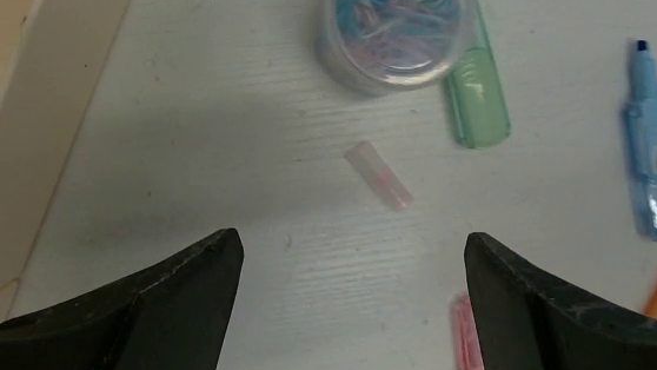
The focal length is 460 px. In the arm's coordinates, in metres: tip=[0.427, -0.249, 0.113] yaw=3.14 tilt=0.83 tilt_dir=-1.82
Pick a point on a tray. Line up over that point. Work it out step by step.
Tray: pixel (71, 8)
Where the gripper would land: (314, 208)
Gap right in the image: about -0.088 m
Gap up in the image: about 0.077 m
Image right, in the arm's axes = (cos(yaw), sin(yaw)) = (cos(3.14), sin(3.14)) = (-1.000, 0.002)
Image up, in the arm's axes = (-sin(yaw), cos(yaw)) = (-0.002, -1.000)
Move = gap right * image right + gap up * image up = -0.088 * (-1.000, 0.002) + 0.077 * (-0.002, -1.000) = (0.088, -0.077) m
Goal = tip + move = (0.427, -0.249) + (0.088, -0.077) = (0.515, -0.326) m
Distance to move = sqrt(0.088^2 + (-0.077)^2) = 0.117 m
Lined up before the move (within 0.02 m)? 0.117 >= 0.02, so no
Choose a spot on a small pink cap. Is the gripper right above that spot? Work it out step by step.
Small pink cap: pixel (379, 177)
Where the gripper would land: (314, 208)
Gap right in the image: about 0.034 m
Gap up in the image: about 0.015 m
Image right, in the arm's axes = (cos(yaw), sin(yaw)) = (cos(3.14), sin(3.14)) = (-1.000, 0.002)
Image up, in the arm's axes = (-sin(yaw), cos(yaw)) = (-0.002, -1.000)
Move = gap right * image right + gap up * image up = 0.034 * (-1.000, 0.002) + 0.015 * (-0.002, -1.000) = (-0.034, -0.015) m
Goal = tip + move = (0.427, -0.249) + (-0.034, -0.015) = (0.393, -0.264) m
Distance to move = sqrt((-0.034)^2 + (-0.015)^2) = 0.037 m
Lined up (within 0.02 m)? 0.037 >= 0.02, so no
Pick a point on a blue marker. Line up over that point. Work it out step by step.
Blue marker: pixel (650, 154)
Where the gripper would land: (314, 208)
Gap right in the image: about 0.186 m
Gap up in the image: about 0.026 m
Image right, in the arm's axes = (cos(yaw), sin(yaw)) = (cos(3.14), sin(3.14)) = (-1.000, 0.002)
Image up, in the arm's axes = (-sin(yaw), cos(yaw)) = (-0.002, -1.000)
Move = gap right * image right + gap up * image up = 0.186 * (-1.000, 0.002) + 0.026 * (-0.002, -1.000) = (-0.186, -0.026) m
Goal = tip + move = (0.427, -0.249) + (-0.186, -0.026) = (0.241, -0.275) m
Distance to move = sqrt((-0.186)^2 + (-0.026)^2) = 0.188 m
Lined up before the move (within 0.02 m)? 0.188 >= 0.02, so no
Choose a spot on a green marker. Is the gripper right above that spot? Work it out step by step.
Green marker: pixel (477, 92)
Where the gripper would land: (314, 208)
Gap right in the image: about 0.080 m
Gap up in the image: about 0.057 m
Image right, in the arm's axes = (cos(yaw), sin(yaw)) = (cos(3.14), sin(3.14)) = (-1.000, 0.002)
Image up, in the arm's axes = (-sin(yaw), cos(yaw)) = (-0.002, -1.000)
Move = gap right * image right + gap up * image up = 0.080 * (-1.000, 0.002) + 0.057 * (-0.002, -1.000) = (-0.080, -0.057) m
Goal = tip + move = (0.427, -0.249) + (-0.080, -0.057) = (0.347, -0.306) m
Distance to move = sqrt((-0.080)^2 + (-0.057)^2) = 0.098 m
Lined up (within 0.02 m)? 0.098 >= 0.02, so no
